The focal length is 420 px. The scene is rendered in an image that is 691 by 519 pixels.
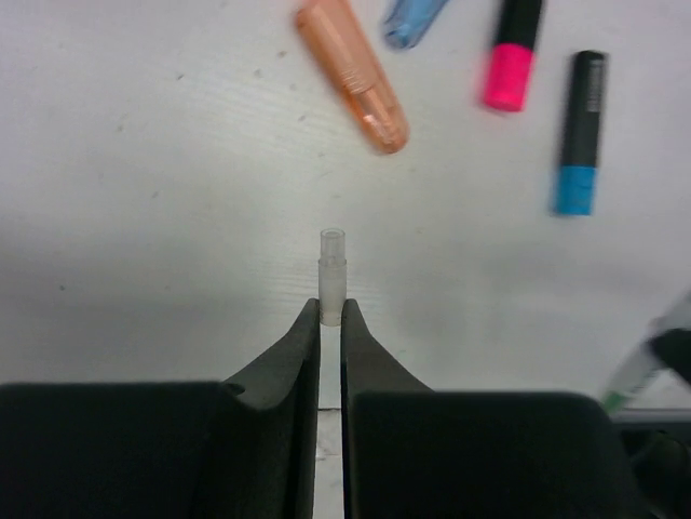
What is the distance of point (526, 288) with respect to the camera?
0.30m

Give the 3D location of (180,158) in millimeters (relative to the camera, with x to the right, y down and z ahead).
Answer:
(-83, -50, 202)

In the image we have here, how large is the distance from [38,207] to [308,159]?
12.6 centimetres

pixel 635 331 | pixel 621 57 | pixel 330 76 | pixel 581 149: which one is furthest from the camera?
pixel 635 331

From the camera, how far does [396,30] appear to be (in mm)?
220

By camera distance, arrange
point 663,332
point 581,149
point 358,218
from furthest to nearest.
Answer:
point 581,149 → point 358,218 → point 663,332

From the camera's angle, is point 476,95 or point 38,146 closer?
point 38,146

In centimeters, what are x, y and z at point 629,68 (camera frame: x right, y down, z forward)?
(20.1, -14.0, 30.1)

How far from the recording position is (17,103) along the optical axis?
0.577 ft

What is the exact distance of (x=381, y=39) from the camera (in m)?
0.23

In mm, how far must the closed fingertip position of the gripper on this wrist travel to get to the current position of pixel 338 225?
100

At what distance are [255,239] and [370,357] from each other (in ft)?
0.46

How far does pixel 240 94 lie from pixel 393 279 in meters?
0.13

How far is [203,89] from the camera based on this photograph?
20.1 cm

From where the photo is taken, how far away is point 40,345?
19.2 cm

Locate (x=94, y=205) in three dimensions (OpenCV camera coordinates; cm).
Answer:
(-11.9, -2.6, 19.2)

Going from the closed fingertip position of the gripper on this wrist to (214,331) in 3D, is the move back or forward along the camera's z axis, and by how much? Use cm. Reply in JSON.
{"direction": "forward", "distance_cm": 7.2}

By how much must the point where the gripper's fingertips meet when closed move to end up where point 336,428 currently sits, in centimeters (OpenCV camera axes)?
(-0.2, 7.5, 10.5)

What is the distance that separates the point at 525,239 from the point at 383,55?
15.3 centimetres

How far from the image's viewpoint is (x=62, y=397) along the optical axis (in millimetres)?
35

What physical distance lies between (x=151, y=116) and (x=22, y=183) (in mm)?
62

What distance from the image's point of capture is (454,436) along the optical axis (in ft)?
0.11

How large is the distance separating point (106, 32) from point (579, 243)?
0.32 meters

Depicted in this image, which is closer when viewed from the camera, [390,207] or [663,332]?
[663,332]

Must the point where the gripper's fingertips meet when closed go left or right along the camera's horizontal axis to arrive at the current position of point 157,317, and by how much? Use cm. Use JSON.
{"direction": "left", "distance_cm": 8.9}

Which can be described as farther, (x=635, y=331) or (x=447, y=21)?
(x=635, y=331)

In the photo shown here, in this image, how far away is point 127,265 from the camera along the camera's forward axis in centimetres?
20.1
